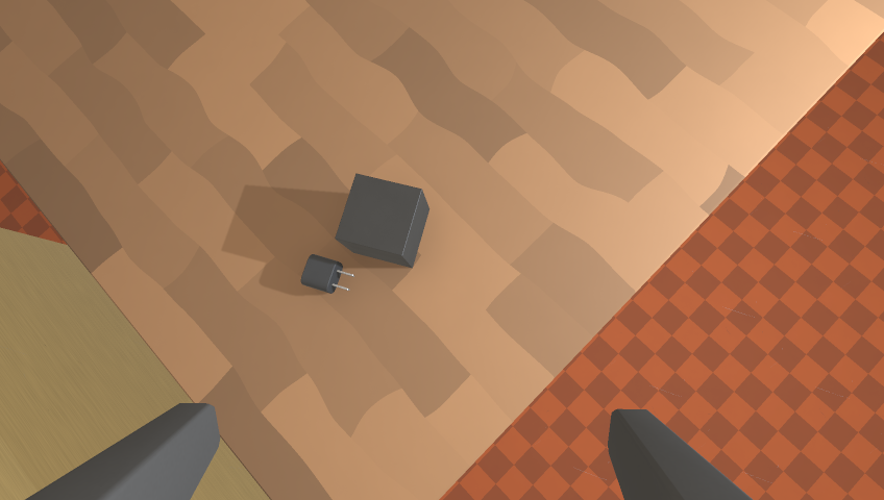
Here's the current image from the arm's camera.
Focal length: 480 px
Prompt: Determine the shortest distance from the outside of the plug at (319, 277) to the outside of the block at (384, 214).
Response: 0.5in

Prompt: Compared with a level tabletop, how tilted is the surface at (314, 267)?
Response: 1°

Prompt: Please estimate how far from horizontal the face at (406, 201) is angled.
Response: 0°

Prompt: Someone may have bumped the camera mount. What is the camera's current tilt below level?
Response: 77°

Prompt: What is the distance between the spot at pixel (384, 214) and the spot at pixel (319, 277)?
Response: 3.3in

